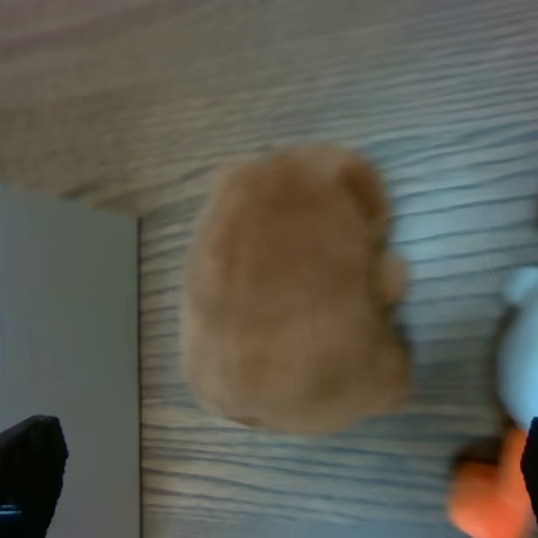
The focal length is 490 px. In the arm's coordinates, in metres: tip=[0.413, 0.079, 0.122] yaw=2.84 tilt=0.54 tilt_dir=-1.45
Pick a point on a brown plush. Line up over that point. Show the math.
Brown plush: at (293, 350)
Going straight down, the gripper lands at: (331, 389)
Gap right in the image ≈ -0.010 m
Gap up in the image ≈ 0.013 m
Image right, in the arm's axes = (cos(yaw), sin(yaw)) = (cos(2.84), sin(2.84)) = (-0.955, 0.297)
Image up, in the arm's axes = (-sin(yaw), cos(yaw)) = (-0.297, -0.955)
Move = gap right × image right + gap up × image up = -0.010 × (-0.955, 0.297) + 0.013 × (-0.297, -0.955) = (0.006, -0.015) m
Target = tip + move = (0.413, 0.079) + (0.006, -0.015) = (0.419, 0.064) m
Distance to move = √(0.006² + (-0.015)²) = 0.016 m
Lined up before moving (within 0.02 m)? 0.016 < 0.02, so yes
